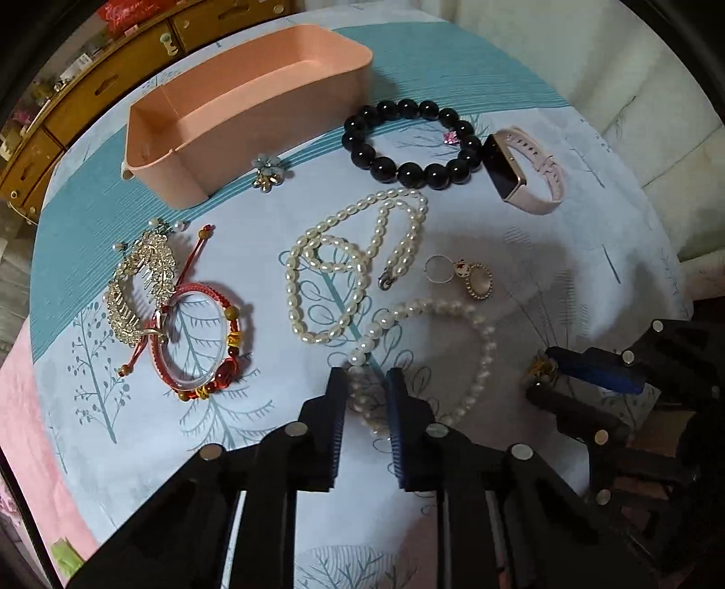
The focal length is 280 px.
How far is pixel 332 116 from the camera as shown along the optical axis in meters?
0.150

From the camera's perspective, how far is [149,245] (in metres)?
0.129

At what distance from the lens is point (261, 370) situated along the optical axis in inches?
5.02

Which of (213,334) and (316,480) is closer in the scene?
(316,480)

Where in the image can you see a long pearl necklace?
(335, 267)

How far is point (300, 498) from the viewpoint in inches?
4.45

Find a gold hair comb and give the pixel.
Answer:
(160, 260)

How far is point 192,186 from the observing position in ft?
0.437

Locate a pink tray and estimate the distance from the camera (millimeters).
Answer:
[272, 131], 136 millimeters

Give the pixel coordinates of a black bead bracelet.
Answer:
(408,140)

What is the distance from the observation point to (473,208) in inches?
5.80

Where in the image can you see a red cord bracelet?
(199, 344)

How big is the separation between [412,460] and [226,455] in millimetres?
55

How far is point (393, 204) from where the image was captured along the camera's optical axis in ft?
0.476

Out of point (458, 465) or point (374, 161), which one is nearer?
point (458, 465)

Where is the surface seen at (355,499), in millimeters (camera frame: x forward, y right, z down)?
(113, -2, 94)

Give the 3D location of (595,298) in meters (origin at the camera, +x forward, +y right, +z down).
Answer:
(0.135, 0.154, -0.006)

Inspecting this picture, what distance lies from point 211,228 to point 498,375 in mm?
180

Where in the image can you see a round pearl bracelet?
(484, 333)

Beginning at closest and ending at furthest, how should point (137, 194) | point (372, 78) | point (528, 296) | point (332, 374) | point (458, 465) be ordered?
point (458, 465)
point (332, 374)
point (528, 296)
point (137, 194)
point (372, 78)

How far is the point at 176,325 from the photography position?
0.132 metres

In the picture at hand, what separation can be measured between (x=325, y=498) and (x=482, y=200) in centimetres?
18.6
